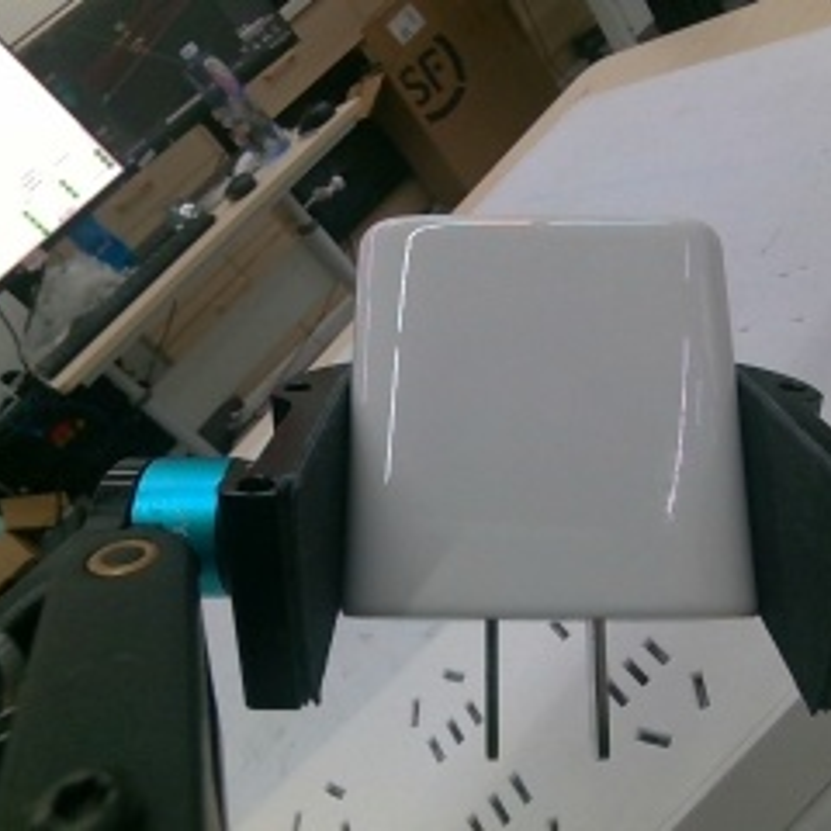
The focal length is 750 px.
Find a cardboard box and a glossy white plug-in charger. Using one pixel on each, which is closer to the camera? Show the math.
Cardboard box: at (469, 77), depth ≈ 250.5 cm
Glossy white plug-in charger: at (548, 496), depth ≈ 7.6 cm
Compare the depths: 7.6 < 250.5
Answer: glossy white plug-in charger
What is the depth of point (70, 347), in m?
1.381
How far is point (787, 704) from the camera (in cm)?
14.3
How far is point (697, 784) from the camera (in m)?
0.142
